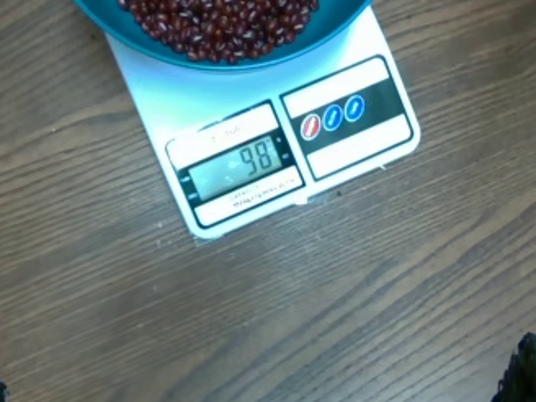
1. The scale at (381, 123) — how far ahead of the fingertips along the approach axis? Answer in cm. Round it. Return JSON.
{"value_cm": 24}
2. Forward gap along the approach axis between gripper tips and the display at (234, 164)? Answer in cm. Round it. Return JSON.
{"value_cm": 22}
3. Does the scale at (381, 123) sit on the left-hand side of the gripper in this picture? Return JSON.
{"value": false}
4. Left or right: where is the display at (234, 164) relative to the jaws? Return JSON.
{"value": "left"}
